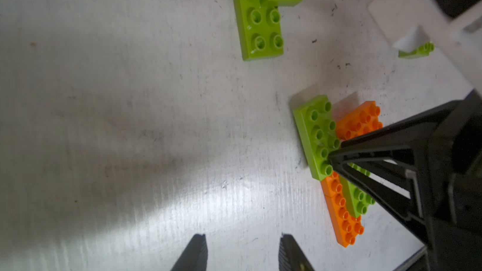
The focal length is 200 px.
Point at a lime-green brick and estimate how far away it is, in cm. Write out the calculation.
Pixel: (257, 14)
Edges: (234, 9), (276, 2)
Span in the image = sqrt((276 - 234)**2 + (9 - 2)**2) = 43 px
Physical span ~ 2.9 cm
Depth = focal length * physical span / span in the image = 200 * 2.9 / 43 = 13.5 cm
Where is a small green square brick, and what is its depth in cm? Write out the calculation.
Pixel: (312, 116)
Edges: (309, 101), (330, 174)
Span in the image = sqrt((330 - 309)**2 + (174 - 101)**2) = 76 px
Physical span ~ 6.3 cm
Depth = focal length * physical span / span in the image = 200 * 6.3 / 76 = 16.6 cm
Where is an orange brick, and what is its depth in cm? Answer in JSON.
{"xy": [347, 227], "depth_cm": 20.4}
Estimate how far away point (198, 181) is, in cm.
14.0
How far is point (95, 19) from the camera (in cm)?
10.5
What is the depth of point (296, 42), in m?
0.17
